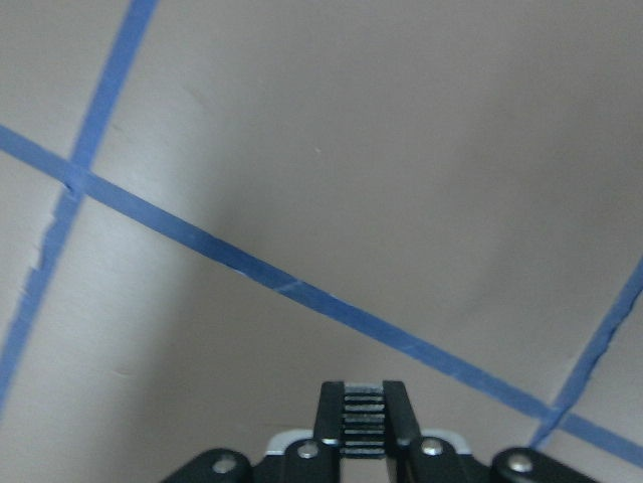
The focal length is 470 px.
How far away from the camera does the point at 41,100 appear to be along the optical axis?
0.202 meters

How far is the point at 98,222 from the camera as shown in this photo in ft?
0.690

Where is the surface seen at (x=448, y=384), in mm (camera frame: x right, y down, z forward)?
(59, 67, 221)

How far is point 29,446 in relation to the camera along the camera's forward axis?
0.228m

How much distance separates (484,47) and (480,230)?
0.078 metres

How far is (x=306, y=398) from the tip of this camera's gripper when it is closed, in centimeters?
6.8

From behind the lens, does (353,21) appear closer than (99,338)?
Yes

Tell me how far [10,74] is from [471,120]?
0.200 m

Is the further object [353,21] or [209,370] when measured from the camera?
[209,370]

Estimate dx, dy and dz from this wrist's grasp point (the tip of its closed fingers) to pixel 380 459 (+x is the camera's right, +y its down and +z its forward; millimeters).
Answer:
(1, -7, -51)

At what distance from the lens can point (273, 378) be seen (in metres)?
0.221

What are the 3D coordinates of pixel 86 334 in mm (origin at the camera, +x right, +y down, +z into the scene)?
(-111, 43, 218)

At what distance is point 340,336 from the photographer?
21.8 cm

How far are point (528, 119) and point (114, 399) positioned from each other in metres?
0.230

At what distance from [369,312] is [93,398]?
0.138m

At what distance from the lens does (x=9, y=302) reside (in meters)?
0.216

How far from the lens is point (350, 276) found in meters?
0.213

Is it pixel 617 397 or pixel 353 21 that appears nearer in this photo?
pixel 353 21

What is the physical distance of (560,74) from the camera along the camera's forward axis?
19.9 centimetres

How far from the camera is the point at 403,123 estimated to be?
0.202m

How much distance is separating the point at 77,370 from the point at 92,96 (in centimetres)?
12.7

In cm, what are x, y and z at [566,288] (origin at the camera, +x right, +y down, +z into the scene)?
(11.1, 2.1, 21.3)

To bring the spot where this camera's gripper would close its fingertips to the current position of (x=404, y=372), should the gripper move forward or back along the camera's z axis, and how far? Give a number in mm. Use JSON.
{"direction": "forward", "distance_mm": 60}

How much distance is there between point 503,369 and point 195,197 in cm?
16.3

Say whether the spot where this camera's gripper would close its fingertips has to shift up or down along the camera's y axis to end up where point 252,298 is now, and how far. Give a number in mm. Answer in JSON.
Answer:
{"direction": "up", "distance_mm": 32}
